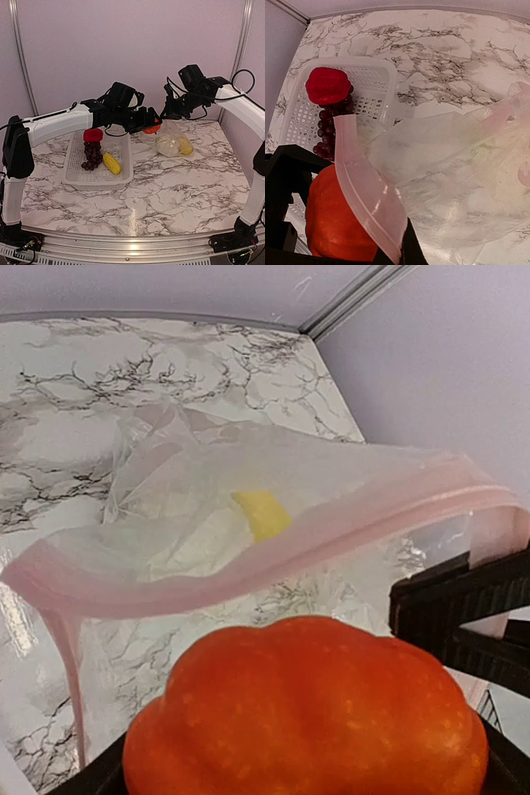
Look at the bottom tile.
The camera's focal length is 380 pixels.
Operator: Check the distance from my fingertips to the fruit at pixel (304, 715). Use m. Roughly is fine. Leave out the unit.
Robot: 0.04
